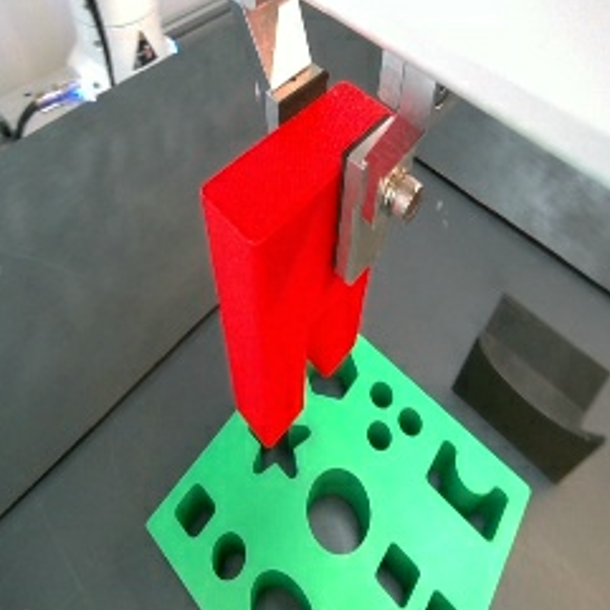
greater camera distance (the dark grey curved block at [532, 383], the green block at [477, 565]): The dark grey curved block.
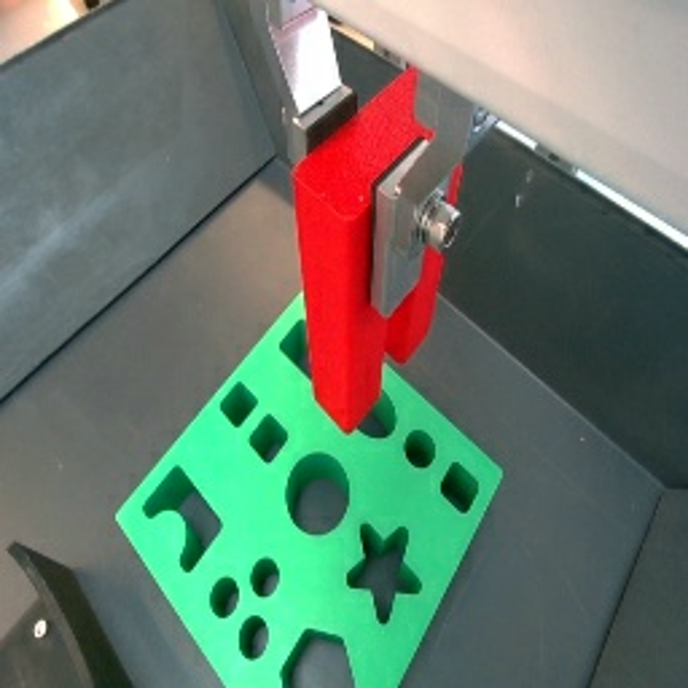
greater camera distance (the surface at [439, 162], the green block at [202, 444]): The green block at [202, 444].
